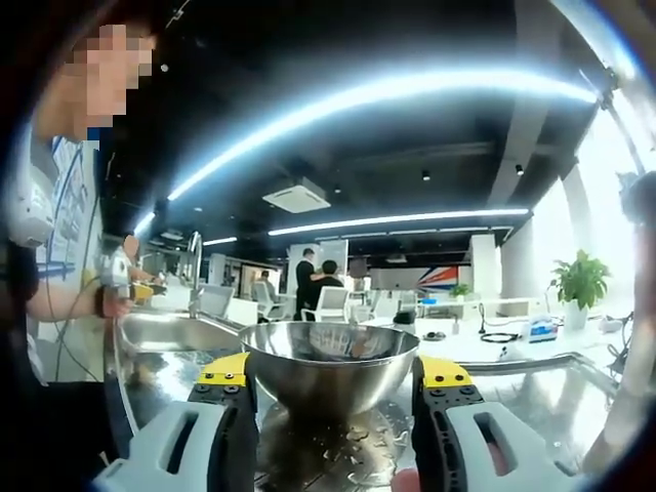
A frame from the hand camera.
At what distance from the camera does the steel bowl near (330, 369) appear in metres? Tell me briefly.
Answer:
0.14 m from the camera.
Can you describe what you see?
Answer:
A shiny metal bowl sits between my gripper's jaws above a wet metal sink counter, with people, white chairs, desks and plants in a bright office behind it.
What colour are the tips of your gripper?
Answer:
The tips of my gripper are yellow and black.
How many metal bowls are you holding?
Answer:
Just one.
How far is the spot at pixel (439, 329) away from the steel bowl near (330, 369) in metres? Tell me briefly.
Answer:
1.00 m
